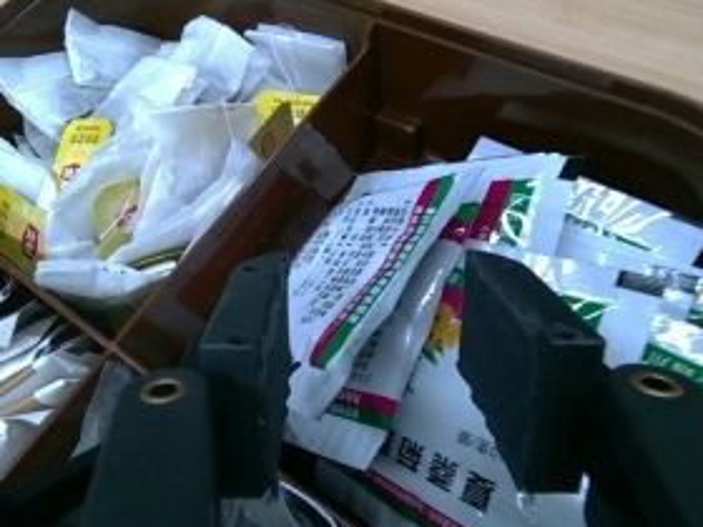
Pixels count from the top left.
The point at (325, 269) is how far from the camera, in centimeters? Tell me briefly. Relative to the camera, the point at (325, 269) sits at a depth of 14.8cm.
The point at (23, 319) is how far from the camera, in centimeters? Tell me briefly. Relative to the camera, the point at (23, 319) sits at a depth of 16.0cm.
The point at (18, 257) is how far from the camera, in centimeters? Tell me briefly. Relative to the camera, the point at (18, 257) sits at a depth of 17.7cm.
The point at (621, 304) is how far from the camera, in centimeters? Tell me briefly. Relative to the camera, the point at (621, 304) sits at a depth of 12.2cm.
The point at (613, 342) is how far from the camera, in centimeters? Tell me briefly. Relative to the camera, the point at (613, 342) sits at a depth of 12.0cm.
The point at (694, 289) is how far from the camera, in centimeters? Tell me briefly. Relative to the camera, the point at (694, 289) sits at a depth of 13.8cm.
